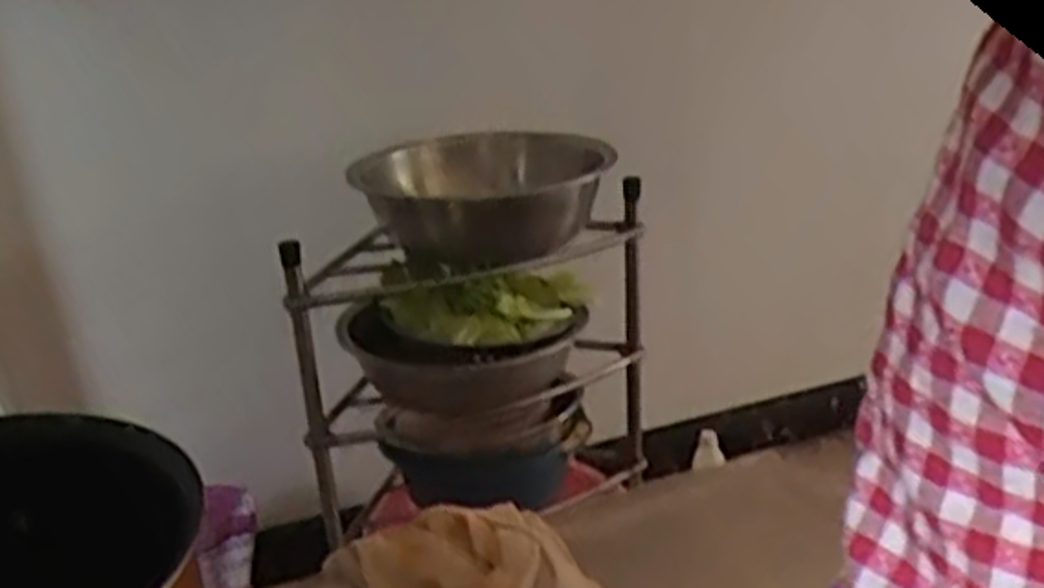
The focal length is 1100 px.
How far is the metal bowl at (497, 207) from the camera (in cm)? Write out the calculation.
Edges: (348, 166), (613, 164)
True size ≈ 36.6 cm
Size in the image = √((613 - 348)² + (166 - 164)²) = 265 px
Depth = focal length · true size / size in the image = 1100 · 36.6 / 265 = 151.9 cm
